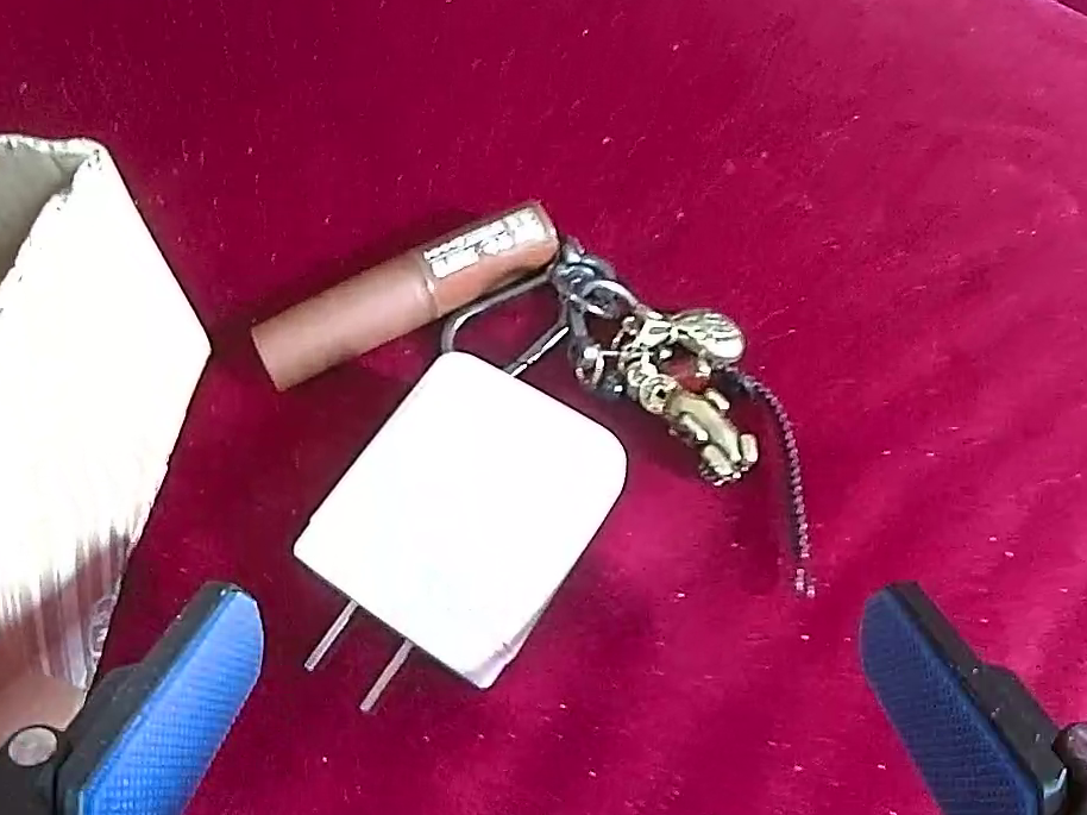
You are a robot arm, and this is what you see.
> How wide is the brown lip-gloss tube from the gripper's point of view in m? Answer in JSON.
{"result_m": 0.016}
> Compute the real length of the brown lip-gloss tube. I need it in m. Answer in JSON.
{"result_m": 0.072}
